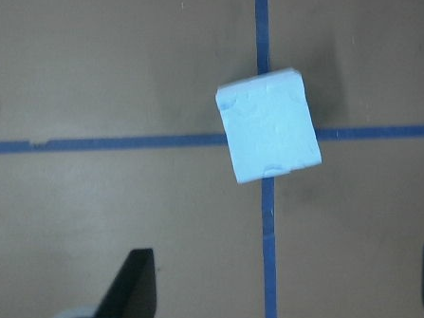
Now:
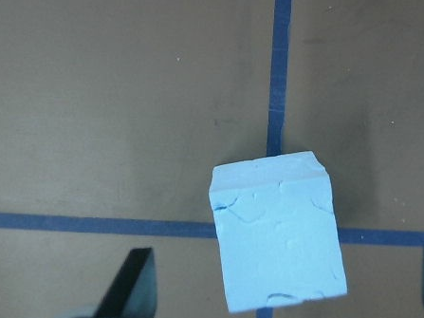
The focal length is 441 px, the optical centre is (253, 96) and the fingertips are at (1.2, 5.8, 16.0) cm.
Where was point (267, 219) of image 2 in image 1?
[259, 113]
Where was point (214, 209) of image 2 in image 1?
[221, 110]
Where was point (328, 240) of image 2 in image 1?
[305, 124]
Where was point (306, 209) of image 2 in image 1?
[287, 103]
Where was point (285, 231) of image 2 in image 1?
[273, 120]
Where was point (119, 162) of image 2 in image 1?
[144, 92]
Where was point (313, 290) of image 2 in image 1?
[297, 161]
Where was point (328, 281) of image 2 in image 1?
[307, 154]
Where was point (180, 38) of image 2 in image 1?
out of view
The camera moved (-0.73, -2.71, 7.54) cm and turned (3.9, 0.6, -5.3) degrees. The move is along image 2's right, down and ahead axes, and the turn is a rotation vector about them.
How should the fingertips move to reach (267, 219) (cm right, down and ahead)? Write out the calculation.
Match in image 1: (259, 113)
Lens distortion: small
With the camera's turn undone = (259, 113) rotated by (-3.9, -0.6, 5.3) degrees = (251, 143)
Shift in y = 143 − 219 = -76 px
Pixels from centre = 143 − 96 = 47 px
Depth = (focal length × move down − pixels from centre × move ahead) ÷ shift = (441 × (-2.71) − 47 × 7.54) ÷ (-76) = (-1195.11 − 354.38) ÷ (-76) = -1549.49 ÷ (-76) = 20.4 cm
Right of the camera = (x − centre x) × depth ÷ focal length = (267 − 253) × 20.4 ÷ 441 = 0.6 cm
Down from the camera = (y − centre y) × depth ÷ focal length = (219 − 96) × 20.4 ÷ 441 = 5.7 cm
From the fingertips = (right, down, depth) − fingertips = (0.6, 5.7, 20.4) − (1.2, 5.8, 16.0) = (-0.6, -0.1, 4.4) cm
Between the fingers? no
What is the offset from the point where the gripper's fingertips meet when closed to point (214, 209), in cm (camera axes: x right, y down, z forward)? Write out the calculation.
Match in image 1: (221, 110)
Lens distortion: small
With the camera's turn undone = (221, 110) rotated by (-3.9, -0.6, 5.3) degrees = (214, 137)
Shift in y = 137 − 209 = -72 px
Pixels from centre = 137 − 96 = 41 px
Depth = (focal length × move down − pixels from centre × move ahead) ÷ shift = (441 × (-2.71) − 41 × 7.54) ÷ (-72) = (-1195.11 − 309.14) ÷ (-72) = -1504.25 ÷ (-72) = 20.9 cm
Right of the camera = (x − centre x) × depth ÷ focal length = (214 − 253) × 20.9 ÷ 441 = -1.8 cm
Down from the camera = (y − centre y) × depth ÷ focal length = (209 − 96) × 20.9 ÷ 441 = 5.4 cm
From the fingertips = (right, down, depth) − fingertips = (-1.8, 5.4, 20.9) − (1.2, 5.8, 16.0) = (-3.0, -0.4, 4.9) cm
Between the fingers? no
